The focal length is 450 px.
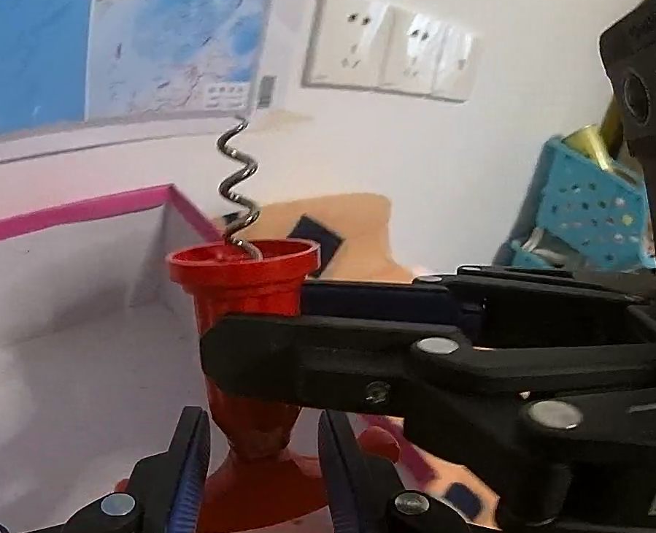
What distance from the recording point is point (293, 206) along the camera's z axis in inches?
16.13

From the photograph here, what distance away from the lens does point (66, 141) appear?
0.837 feet

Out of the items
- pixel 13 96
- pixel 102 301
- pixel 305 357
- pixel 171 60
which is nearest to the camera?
pixel 305 357

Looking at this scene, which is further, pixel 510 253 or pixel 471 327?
pixel 510 253

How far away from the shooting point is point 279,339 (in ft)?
0.257

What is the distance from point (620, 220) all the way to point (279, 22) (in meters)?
0.664

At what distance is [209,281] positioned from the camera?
0.089 meters

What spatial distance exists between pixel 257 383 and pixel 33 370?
257 mm

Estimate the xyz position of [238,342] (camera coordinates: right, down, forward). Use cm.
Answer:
(-1.6, 1.4, 8.1)

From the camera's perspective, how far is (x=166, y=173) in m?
0.325

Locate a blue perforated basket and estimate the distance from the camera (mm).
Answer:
(584, 200), 718 mm

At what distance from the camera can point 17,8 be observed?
0.603 ft

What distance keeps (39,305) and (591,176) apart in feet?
2.685

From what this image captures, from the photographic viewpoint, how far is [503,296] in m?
0.117

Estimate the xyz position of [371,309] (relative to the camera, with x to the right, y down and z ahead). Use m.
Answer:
(0.012, 0.011, 0.118)

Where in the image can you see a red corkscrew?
[247, 290]

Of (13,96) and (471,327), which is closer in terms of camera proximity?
(471,327)

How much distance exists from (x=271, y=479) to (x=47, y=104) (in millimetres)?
261

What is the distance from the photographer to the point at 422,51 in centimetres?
41.5
